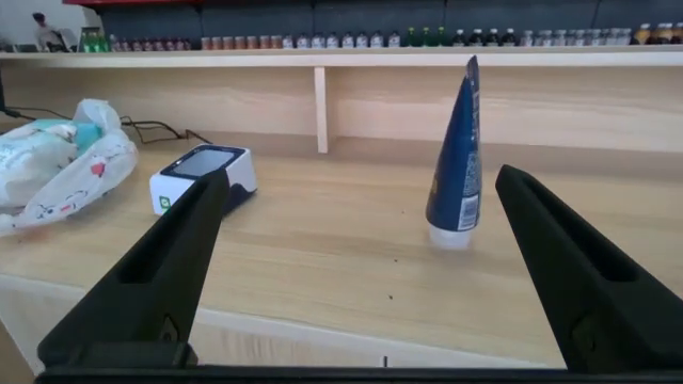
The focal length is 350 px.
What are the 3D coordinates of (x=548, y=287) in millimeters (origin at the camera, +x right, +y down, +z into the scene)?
(56, 26, 95)

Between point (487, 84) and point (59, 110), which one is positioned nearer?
point (487, 84)

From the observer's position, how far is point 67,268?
1.265ft

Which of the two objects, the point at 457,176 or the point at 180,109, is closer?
the point at 457,176

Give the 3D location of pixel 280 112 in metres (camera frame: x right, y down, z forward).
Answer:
(-0.132, -0.173, 0.756)

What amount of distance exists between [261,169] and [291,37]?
178.8cm

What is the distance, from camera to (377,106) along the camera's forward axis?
2.287 ft

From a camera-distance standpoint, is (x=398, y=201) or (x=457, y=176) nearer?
(x=457, y=176)

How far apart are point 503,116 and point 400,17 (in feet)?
5.476

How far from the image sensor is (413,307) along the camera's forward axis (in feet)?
1.047

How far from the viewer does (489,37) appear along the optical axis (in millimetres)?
1845

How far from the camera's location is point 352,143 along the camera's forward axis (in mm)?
701

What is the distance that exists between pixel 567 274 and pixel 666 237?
449 millimetres

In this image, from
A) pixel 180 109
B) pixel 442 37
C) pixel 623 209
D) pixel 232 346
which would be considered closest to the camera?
pixel 232 346

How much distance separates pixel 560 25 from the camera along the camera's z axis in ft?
6.171

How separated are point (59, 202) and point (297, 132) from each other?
1.431 feet

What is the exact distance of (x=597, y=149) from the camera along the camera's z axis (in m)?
0.637

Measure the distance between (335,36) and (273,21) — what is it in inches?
18.87

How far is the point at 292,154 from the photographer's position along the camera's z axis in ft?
2.189

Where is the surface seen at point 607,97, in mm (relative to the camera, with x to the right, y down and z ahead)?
(454, -163, 597)

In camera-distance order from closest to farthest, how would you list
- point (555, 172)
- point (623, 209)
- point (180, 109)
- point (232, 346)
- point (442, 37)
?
point (232, 346)
point (623, 209)
point (555, 172)
point (180, 109)
point (442, 37)

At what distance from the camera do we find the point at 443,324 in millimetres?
302

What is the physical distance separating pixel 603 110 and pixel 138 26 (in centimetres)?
276.4
